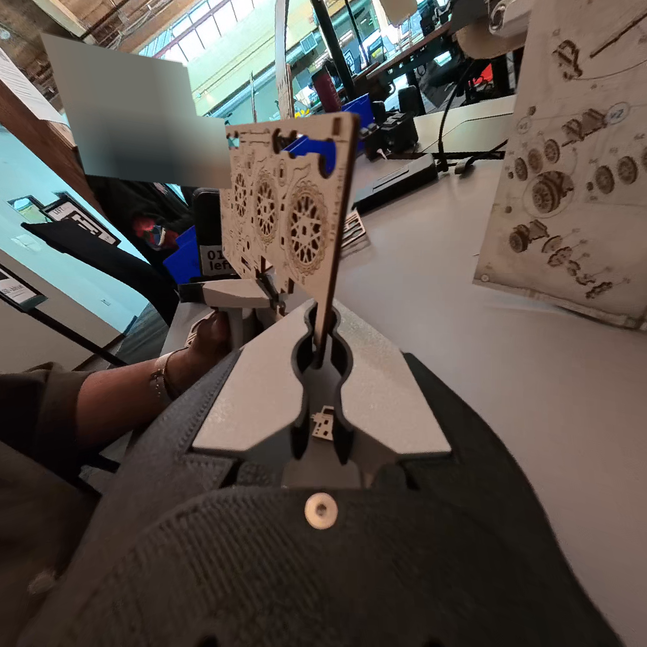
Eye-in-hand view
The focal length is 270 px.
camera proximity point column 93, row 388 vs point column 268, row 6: point column 93, row 388
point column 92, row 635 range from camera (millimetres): 37
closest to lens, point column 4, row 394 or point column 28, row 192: point column 4, row 394
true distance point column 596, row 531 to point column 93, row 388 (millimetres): 439
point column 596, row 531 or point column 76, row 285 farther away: point column 76, row 285
